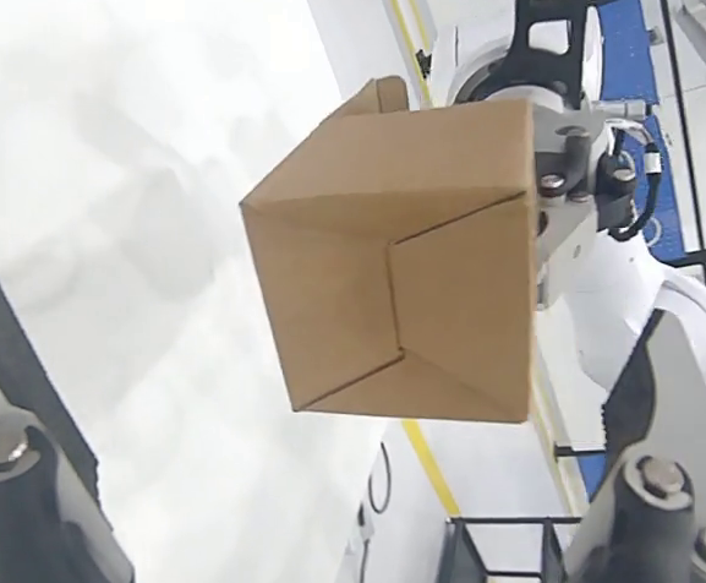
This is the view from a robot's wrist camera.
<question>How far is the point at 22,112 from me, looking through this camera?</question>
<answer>30.5cm</answer>
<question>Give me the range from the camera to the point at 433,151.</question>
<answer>16.9cm</answer>
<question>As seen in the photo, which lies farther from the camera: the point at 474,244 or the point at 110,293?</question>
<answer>the point at 110,293</answer>
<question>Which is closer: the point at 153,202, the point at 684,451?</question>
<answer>the point at 684,451</answer>
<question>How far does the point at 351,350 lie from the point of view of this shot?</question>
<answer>18.3cm</answer>
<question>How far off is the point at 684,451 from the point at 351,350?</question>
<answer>10.5cm</answer>
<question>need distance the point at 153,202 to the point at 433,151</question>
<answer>26.6cm</answer>
